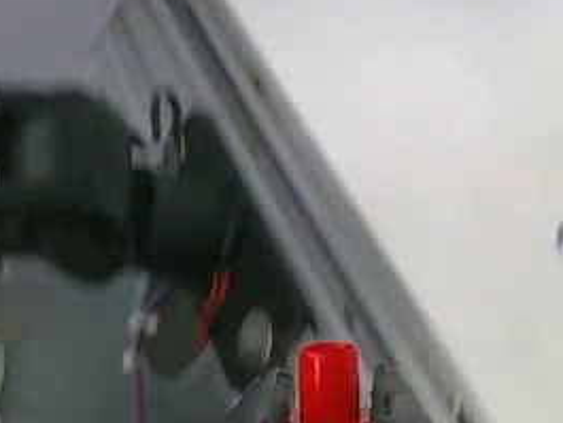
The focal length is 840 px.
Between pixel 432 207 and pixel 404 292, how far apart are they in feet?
0.136

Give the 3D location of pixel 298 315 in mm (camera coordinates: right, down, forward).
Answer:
(10, 55, 438)

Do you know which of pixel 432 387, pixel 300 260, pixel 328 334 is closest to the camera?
pixel 432 387

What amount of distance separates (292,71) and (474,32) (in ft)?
0.461

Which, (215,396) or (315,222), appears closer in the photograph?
(315,222)

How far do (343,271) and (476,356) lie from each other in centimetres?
10.0

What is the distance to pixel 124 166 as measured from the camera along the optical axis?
0.430 metres

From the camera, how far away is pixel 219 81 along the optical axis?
569 millimetres

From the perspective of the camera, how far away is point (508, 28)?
1.234ft

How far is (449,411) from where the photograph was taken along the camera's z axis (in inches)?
13.81

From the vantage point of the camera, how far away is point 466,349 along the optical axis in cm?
35.0

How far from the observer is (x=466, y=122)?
0.383 metres

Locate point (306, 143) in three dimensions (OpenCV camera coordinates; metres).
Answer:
(0.015, -0.038, 0.478)

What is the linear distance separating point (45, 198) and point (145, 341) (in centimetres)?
18.4

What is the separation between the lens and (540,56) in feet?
1.172

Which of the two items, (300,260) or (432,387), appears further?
(300,260)

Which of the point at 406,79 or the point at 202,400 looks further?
the point at 202,400

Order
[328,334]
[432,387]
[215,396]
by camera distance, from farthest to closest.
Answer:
[215,396] > [328,334] > [432,387]

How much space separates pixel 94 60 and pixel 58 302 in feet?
0.682

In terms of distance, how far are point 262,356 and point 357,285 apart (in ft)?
0.246

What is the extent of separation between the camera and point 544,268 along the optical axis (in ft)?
1.077

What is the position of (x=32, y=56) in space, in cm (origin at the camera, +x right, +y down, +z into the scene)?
(-20.2, -12.6, 72.3)

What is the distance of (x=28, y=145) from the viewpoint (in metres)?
0.408
